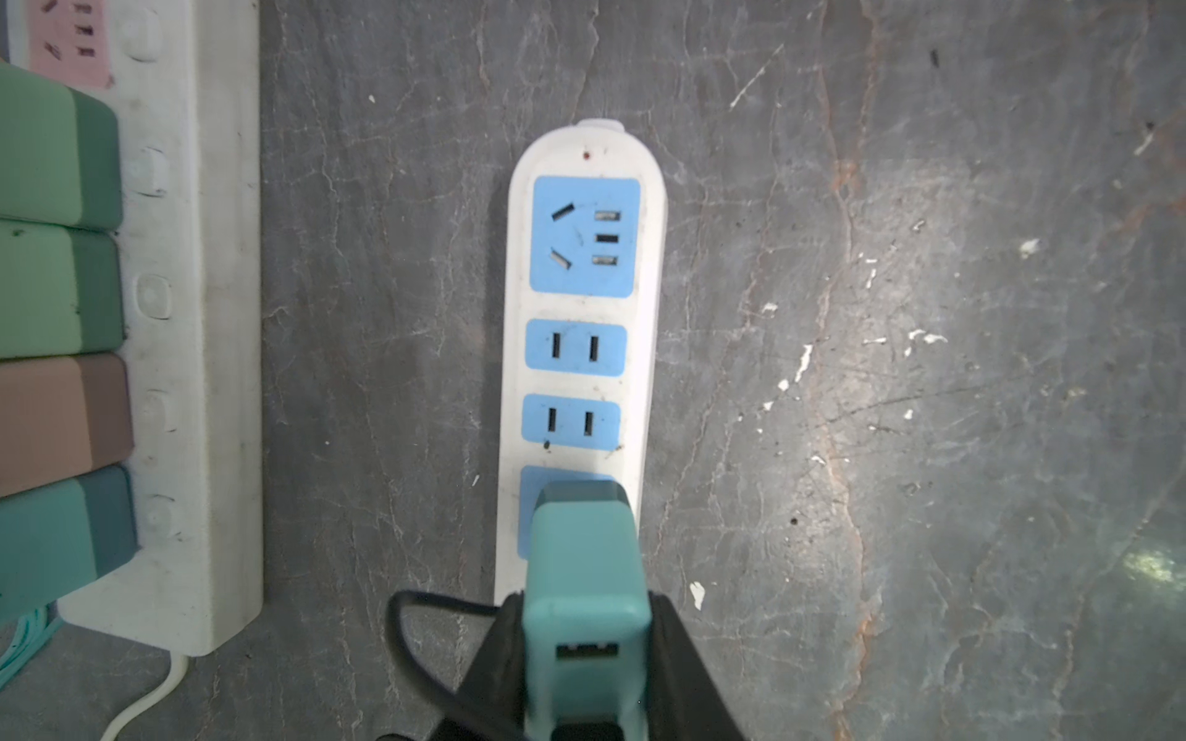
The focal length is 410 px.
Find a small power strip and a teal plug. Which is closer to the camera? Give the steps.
Small power strip: pixel (587, 212), depth ≈ 13.0 cm
Teal plug: pixel (587, 603), depth ≈ 8.0 cm
Comparison: 8.0 < 13.0
Closer to the camera: teal plug
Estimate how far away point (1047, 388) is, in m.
0.145
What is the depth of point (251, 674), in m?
0.216
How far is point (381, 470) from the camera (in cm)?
18.7
